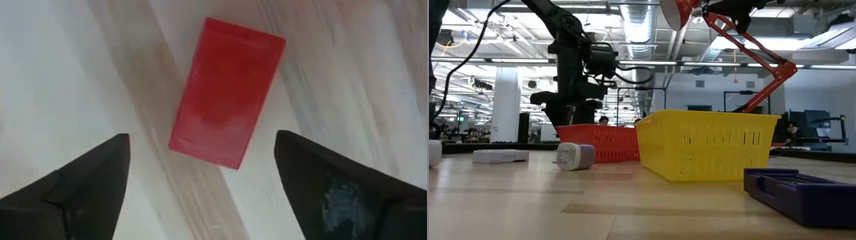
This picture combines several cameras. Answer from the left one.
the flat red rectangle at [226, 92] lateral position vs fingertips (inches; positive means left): -0.4
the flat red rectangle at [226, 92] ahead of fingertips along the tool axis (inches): 0.7
